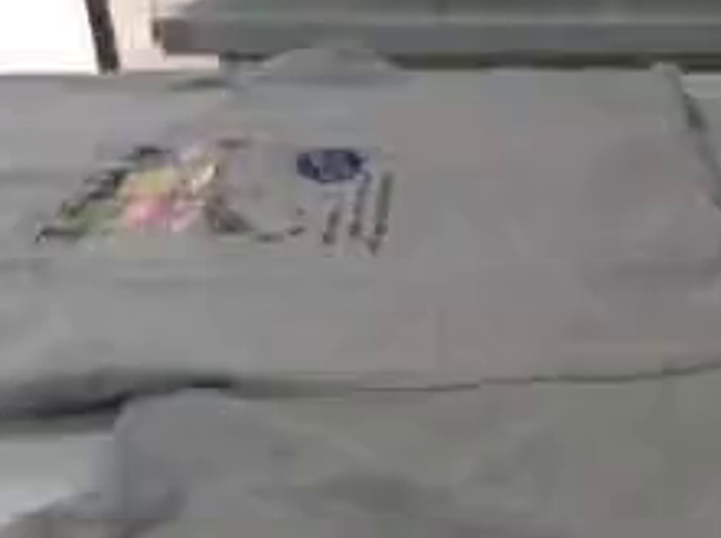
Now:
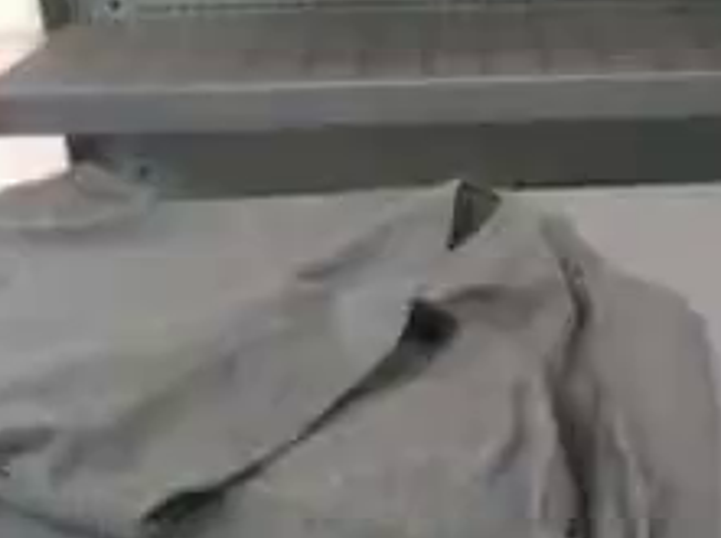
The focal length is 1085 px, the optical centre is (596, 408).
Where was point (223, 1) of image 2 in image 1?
out of view
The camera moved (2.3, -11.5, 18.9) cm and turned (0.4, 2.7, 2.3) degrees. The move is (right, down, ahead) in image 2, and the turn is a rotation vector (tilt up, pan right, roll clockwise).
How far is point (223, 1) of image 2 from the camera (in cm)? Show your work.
In image 1: out of view, so can't triangulate
Depth by eye ~ 128.3 cm
